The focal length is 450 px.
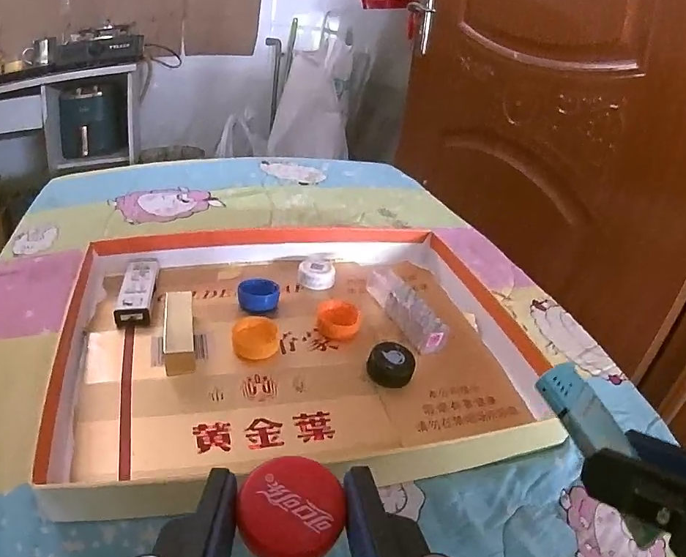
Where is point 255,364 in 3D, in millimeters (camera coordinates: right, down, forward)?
(-53, 52, 266)

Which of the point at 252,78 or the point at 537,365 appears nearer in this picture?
the point at 537,365

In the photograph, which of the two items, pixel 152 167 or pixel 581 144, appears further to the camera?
pixel 581 144

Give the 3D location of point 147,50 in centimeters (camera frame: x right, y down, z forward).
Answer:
(-81.3, -105.8, 168.7)

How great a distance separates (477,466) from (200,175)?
50.2 cm

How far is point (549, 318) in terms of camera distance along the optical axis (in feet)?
1.286

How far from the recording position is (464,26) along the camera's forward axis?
865mm

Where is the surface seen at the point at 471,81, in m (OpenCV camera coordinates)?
(0.280, -0.431, 0.877)

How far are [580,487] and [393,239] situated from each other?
259 mm

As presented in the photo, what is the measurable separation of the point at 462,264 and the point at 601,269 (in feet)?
1.319

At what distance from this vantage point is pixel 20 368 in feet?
0.756

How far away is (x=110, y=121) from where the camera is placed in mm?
1494

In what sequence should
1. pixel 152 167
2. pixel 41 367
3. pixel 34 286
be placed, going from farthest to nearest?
pixel 152 167, pixel 34 286, pixel 41 367

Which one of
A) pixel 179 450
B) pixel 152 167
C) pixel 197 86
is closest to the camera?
pixel 179 450

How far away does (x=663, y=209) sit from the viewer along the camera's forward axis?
1.688ft

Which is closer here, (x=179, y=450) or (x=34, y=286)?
(x=179, y=450)

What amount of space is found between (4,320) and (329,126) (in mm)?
1338

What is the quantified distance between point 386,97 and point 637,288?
1.292 metres

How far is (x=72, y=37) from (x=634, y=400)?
6.174 ft

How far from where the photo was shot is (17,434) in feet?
0.620

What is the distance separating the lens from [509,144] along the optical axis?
803mm

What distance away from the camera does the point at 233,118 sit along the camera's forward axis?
1316mm

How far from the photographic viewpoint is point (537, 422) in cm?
22.1
